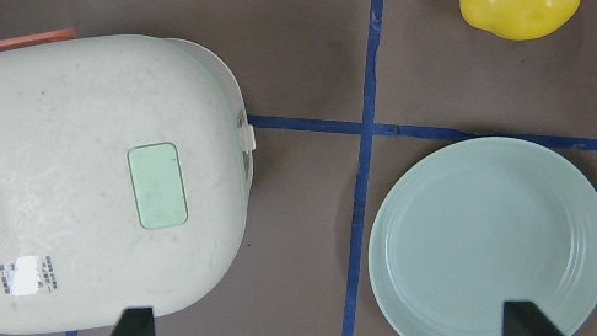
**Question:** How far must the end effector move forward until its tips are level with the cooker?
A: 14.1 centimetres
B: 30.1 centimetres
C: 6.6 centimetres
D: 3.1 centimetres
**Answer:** A

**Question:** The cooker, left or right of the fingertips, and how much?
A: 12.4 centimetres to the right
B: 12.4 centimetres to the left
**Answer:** B

